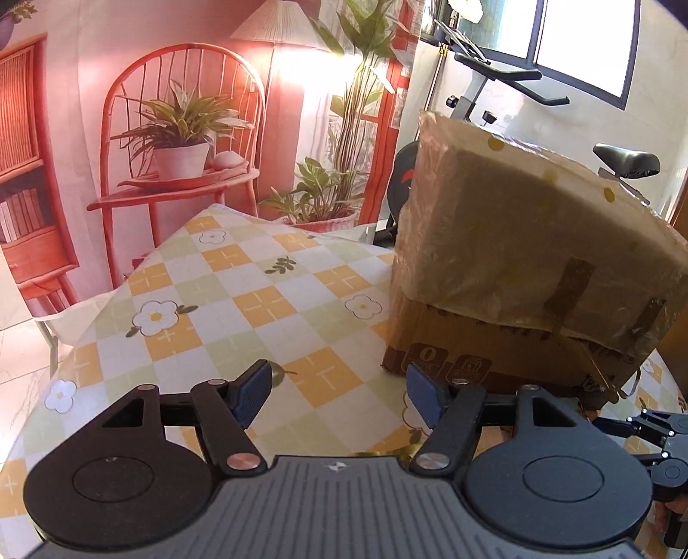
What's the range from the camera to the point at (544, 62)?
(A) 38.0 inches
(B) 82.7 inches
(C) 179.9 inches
(A) 38.0 inches
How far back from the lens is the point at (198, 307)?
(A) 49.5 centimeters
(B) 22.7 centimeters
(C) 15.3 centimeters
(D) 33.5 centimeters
(D) 33.5 centimeters
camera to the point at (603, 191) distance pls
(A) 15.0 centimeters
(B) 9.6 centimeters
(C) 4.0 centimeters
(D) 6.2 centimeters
(A) 15.0 centimeters
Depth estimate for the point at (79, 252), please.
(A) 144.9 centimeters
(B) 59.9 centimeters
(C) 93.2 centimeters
(B) 59.9 centimeters
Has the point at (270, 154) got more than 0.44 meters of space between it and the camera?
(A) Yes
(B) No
(A) Yes
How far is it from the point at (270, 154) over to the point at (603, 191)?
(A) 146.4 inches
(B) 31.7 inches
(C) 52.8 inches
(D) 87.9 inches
(B) 31.7 inches
